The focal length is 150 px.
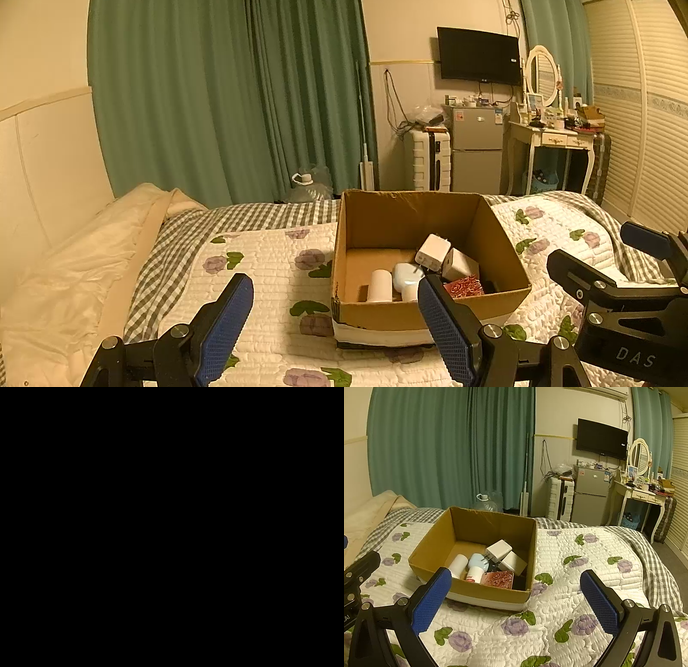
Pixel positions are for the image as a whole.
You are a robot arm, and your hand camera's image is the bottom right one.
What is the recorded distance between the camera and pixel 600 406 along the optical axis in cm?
136.1

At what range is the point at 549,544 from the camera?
429 mm

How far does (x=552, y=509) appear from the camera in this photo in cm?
174.0

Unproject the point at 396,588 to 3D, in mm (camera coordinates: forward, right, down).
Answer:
(250, -271, 140)

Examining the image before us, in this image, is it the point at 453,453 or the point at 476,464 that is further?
the point at 476,464

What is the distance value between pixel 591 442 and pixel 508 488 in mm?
1339

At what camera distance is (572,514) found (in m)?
1.745

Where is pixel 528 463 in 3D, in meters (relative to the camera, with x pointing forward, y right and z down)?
(1.998, 0.169, -0.876)

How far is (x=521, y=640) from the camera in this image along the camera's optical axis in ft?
0.707

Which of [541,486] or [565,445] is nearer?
[565,445]

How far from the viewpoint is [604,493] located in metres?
1.564

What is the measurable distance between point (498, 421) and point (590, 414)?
126.5cm

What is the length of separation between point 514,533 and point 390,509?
661mm

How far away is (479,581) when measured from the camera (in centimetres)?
30.0

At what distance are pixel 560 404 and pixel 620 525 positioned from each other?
174.9 cm

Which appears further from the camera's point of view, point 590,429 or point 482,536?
point 590,429

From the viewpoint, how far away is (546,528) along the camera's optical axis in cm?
49.5
